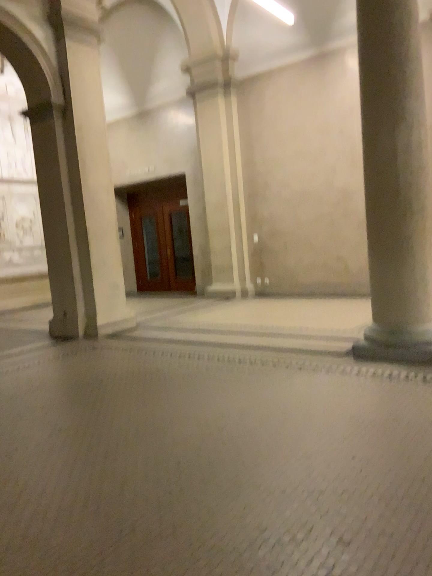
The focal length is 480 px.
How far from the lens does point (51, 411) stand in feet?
11.5

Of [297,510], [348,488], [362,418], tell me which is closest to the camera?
[297,510]

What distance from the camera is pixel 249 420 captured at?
2980 millimetres

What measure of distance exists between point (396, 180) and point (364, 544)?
3111 mm

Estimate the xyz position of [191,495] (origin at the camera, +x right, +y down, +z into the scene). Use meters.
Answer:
(-0.11, 0.96, 2.16)

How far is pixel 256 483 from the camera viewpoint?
7.28 ft

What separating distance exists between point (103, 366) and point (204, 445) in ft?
7.29

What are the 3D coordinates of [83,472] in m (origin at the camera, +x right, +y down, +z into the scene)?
(-0.68, 0.98, 2.47)

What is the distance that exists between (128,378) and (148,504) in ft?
6.96

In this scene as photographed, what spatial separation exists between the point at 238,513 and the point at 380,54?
373cm

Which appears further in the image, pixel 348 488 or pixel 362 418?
pixel 362 418

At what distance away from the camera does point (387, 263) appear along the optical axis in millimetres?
4160

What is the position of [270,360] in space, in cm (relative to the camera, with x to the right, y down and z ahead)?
(51, 73, 445)

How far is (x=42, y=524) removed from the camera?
2.03 m

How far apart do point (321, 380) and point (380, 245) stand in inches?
52.0

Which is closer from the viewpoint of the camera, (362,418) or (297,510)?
(297,510)

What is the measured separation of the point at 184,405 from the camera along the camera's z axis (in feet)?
11.1

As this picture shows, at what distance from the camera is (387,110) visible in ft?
13.2

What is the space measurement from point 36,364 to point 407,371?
11.7 feet

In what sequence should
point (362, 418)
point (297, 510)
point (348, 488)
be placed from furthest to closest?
point (362, 418) → point (348, 488) → point (297, 510)

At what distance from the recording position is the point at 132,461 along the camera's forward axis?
2555 millimetres

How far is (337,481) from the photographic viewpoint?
217 cm
